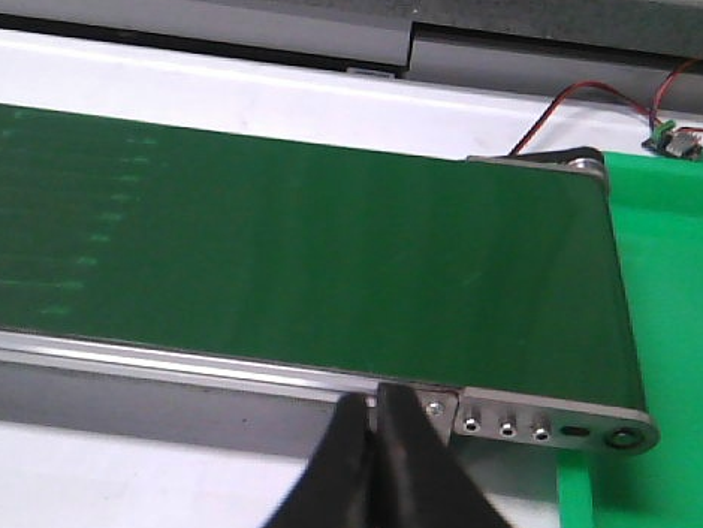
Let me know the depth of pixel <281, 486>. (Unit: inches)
13.1 in
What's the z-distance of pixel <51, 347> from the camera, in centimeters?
29.9 cm
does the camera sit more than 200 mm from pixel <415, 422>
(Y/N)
N
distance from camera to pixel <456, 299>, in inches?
12.5 in
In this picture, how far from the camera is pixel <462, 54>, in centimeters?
51.2 cm
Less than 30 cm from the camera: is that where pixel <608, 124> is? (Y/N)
N
